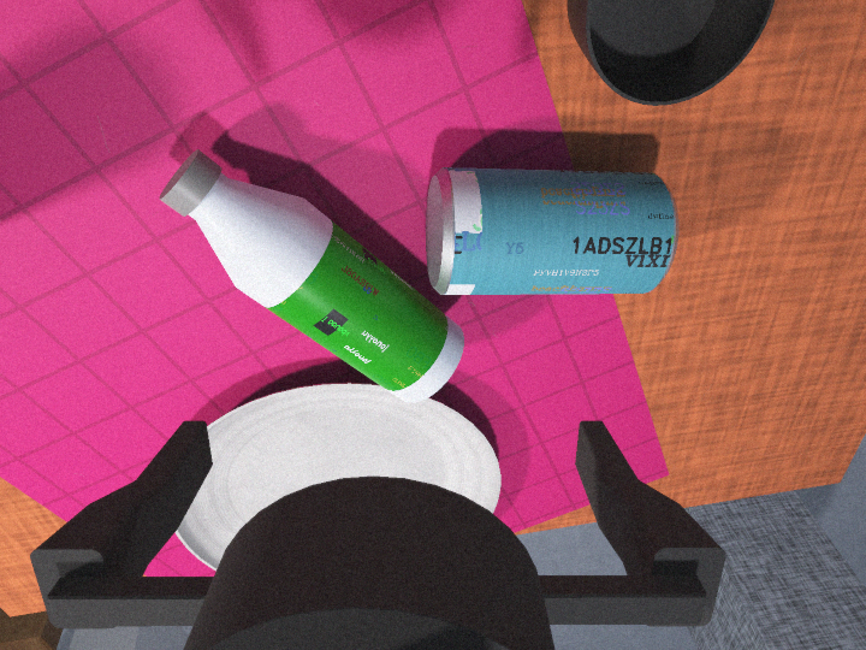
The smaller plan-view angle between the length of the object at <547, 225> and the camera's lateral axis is 5 deg.
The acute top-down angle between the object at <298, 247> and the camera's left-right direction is 48 deg.
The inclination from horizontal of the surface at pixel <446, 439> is 18 deg.
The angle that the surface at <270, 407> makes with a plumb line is 66 deg.
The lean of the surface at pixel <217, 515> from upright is 71 deg.
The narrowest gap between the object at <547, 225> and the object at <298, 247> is 1.4cm.
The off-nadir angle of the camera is 38 deg.
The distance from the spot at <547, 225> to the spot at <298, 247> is 12.1cm.
